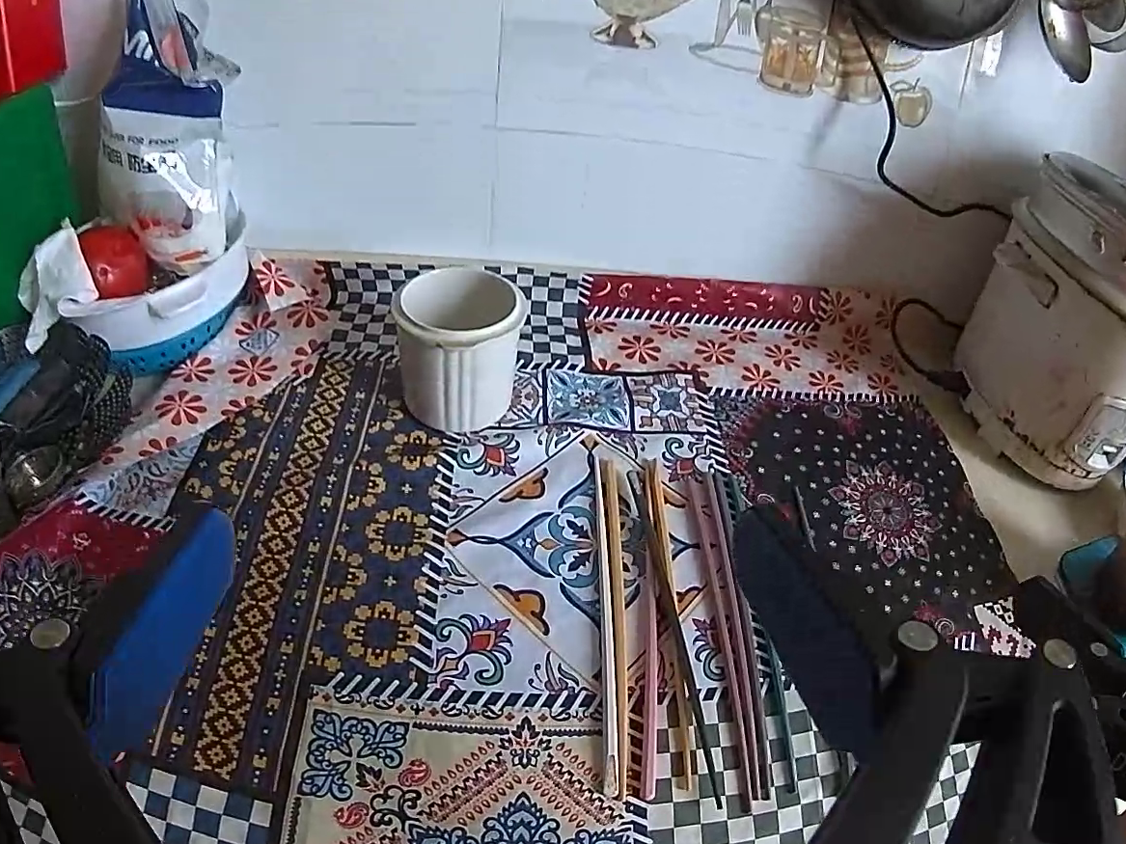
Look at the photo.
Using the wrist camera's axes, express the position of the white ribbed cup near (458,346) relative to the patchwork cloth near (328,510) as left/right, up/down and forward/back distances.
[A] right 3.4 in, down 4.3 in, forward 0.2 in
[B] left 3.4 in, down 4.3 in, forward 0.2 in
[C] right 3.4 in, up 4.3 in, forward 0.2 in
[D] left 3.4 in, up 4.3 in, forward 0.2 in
[C] right 3.4 in, up 4.3 in, forward 0.2 in
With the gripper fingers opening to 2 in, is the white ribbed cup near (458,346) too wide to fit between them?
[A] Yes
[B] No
[A] Yes
